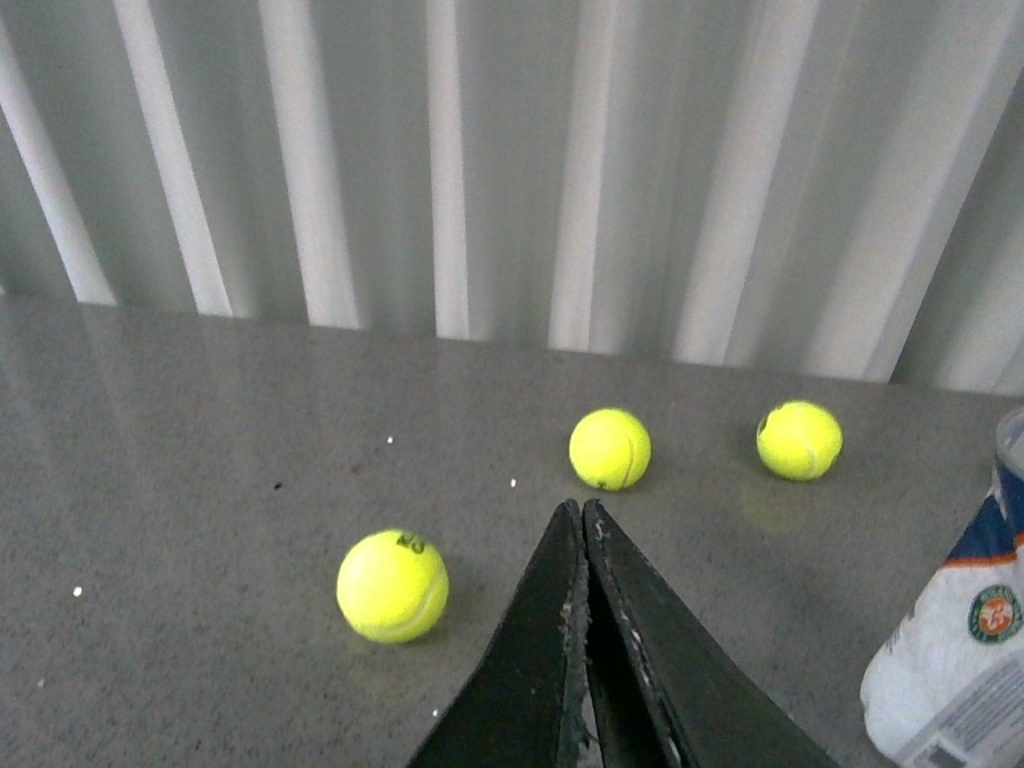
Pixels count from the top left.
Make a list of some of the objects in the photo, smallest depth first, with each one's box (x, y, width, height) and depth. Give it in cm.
1. yellow tennis ball: [336, 530, 114, 113]; 36.8 cm
2. yellow tennis ball: [570, 408, 81, 83]; 50.3 cm
3. yellow tennis ball: [757, 402, 86, 80]; 53.4 cm

